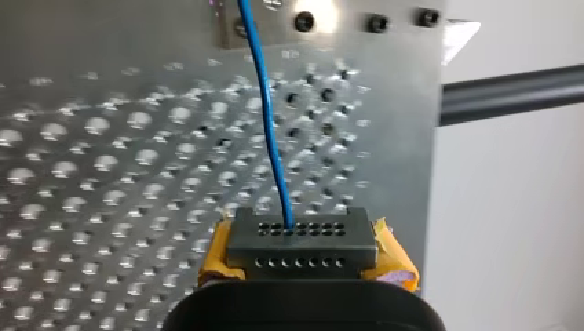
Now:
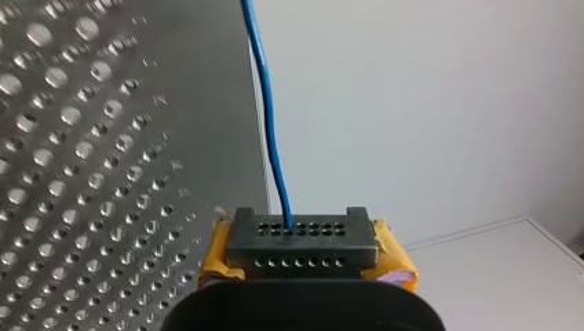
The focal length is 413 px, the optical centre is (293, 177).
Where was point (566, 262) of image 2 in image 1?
out of view
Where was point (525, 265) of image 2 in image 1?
out of view
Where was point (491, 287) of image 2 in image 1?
out of view
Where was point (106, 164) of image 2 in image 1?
out of view
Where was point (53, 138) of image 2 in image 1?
out of view
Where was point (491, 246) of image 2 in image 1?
out of view
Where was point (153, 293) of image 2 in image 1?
out of view
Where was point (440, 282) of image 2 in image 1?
out of view
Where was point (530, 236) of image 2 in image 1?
out of view
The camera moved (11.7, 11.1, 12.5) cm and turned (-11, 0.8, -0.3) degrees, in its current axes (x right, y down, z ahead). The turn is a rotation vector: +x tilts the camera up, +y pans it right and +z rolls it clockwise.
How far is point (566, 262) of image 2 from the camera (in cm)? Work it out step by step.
In image 1: out of view, so can't triangulate
Depth ≈ 128.6 cm
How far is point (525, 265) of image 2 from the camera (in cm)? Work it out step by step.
In image 1: out of view, so can't triangulate
Depth ≈ 128.6 cm
